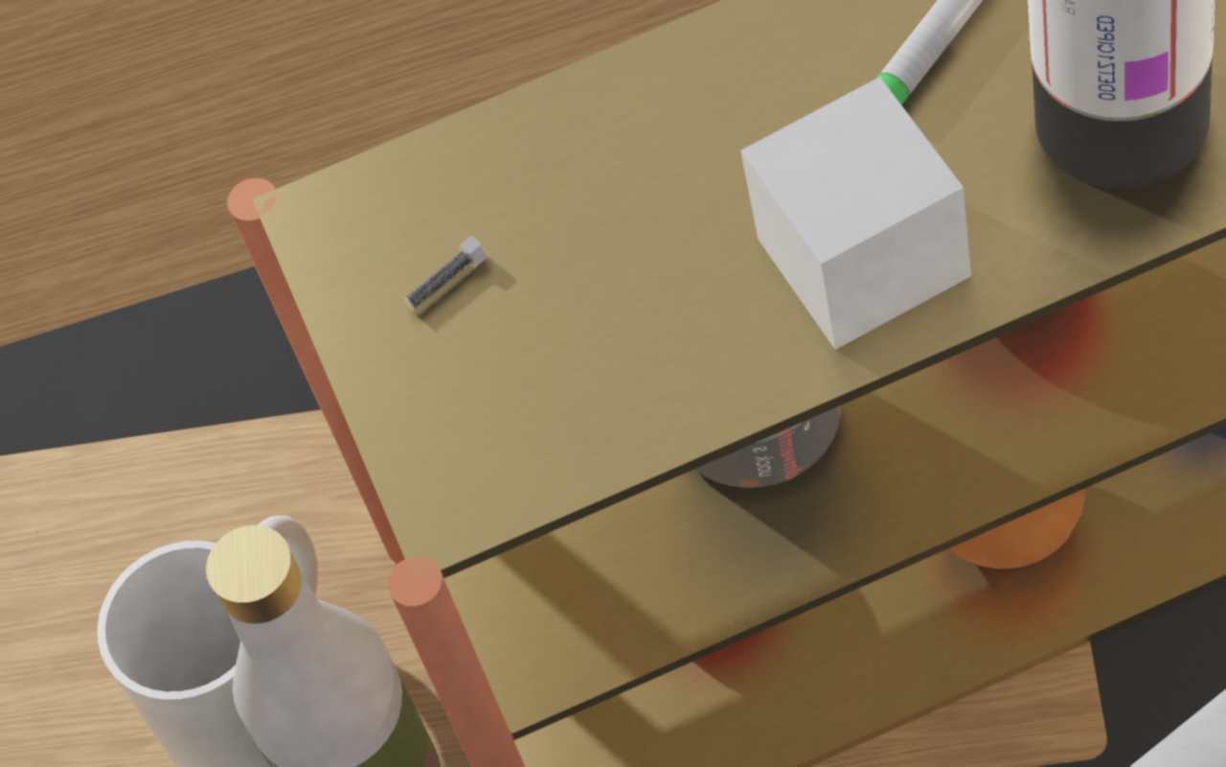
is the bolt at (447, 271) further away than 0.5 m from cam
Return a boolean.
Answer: True
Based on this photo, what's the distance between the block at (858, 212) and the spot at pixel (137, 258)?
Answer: 1.620 m
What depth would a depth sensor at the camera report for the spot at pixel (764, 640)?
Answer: 1.253 m
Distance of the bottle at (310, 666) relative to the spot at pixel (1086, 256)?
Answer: 0.314 m
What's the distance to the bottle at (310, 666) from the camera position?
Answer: 1.088 m
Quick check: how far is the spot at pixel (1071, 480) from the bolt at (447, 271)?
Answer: 0.252 m
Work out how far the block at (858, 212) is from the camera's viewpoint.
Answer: 0.975 m
